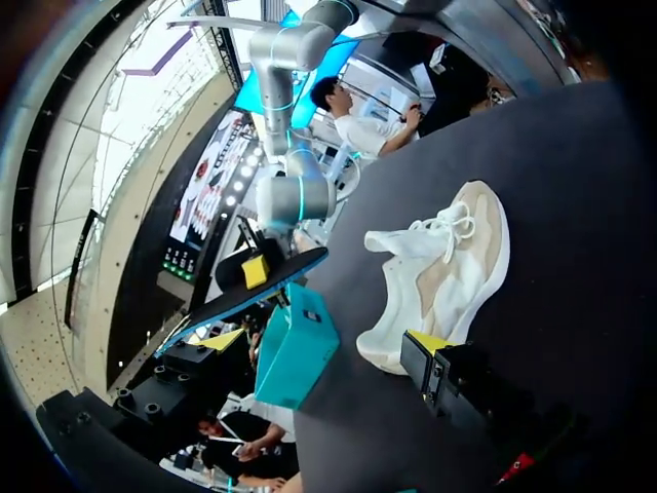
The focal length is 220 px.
[INFO] greater camera distance (the point at <314, 346>, the point at <160, 171>): the point at <160, 171>
[INFO] the point at <288, 272> camera distance: 20.4cm
[INFO] measured depth of the point at <244, 414>: 99.5cm
[INFO] farther from lens, the point at <389, 169> or the point at <413, 137>: the point at <413, 137>
